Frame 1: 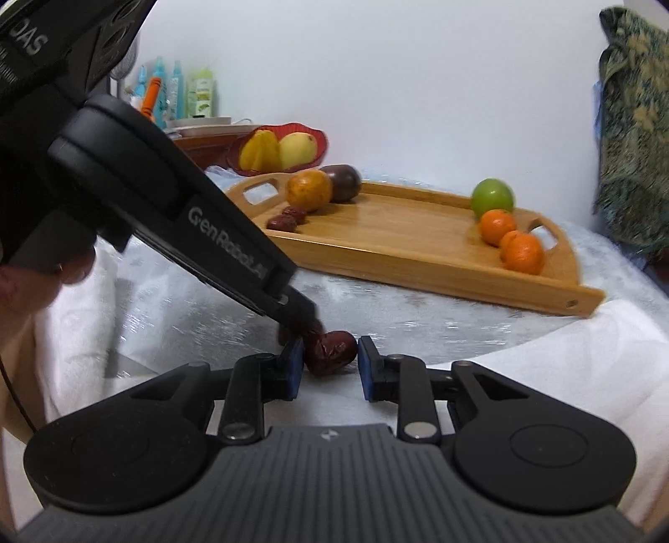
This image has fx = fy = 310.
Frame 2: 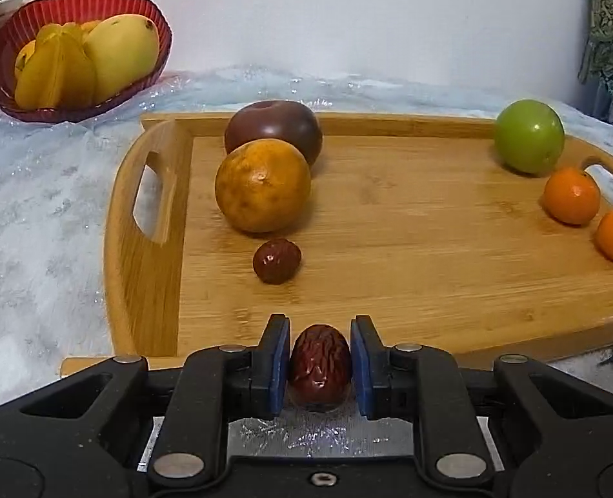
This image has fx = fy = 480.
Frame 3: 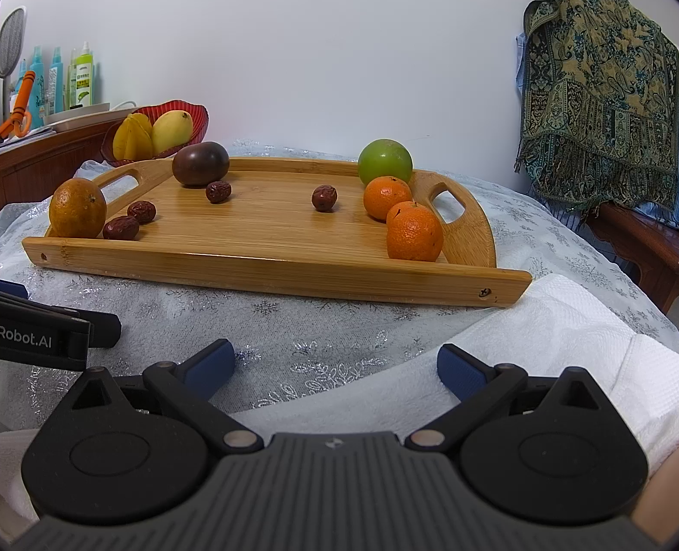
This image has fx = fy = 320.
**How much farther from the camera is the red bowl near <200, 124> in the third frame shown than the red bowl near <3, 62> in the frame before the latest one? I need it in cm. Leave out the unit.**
8.6

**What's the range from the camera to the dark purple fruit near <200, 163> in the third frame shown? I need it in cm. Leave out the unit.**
30.0

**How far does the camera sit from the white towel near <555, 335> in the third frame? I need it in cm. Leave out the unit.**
16.4

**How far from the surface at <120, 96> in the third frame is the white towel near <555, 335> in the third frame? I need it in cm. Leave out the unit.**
101.7

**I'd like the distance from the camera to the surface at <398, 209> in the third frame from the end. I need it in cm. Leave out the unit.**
38.4

